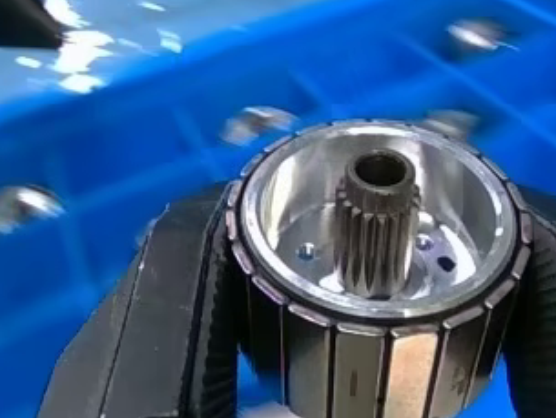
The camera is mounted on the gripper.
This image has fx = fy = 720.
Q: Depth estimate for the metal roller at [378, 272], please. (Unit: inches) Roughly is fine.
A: About 3 in.
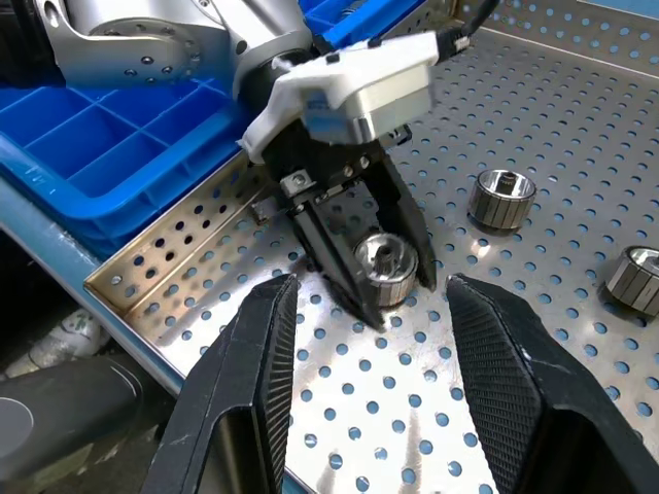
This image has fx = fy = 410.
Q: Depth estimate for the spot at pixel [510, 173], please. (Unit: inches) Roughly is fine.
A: About 10 in.
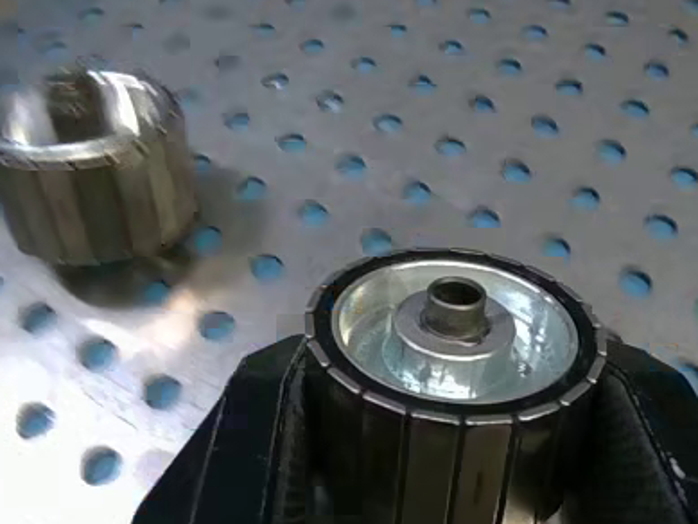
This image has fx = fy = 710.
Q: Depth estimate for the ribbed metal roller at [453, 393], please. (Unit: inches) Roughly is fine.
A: About 3 in.
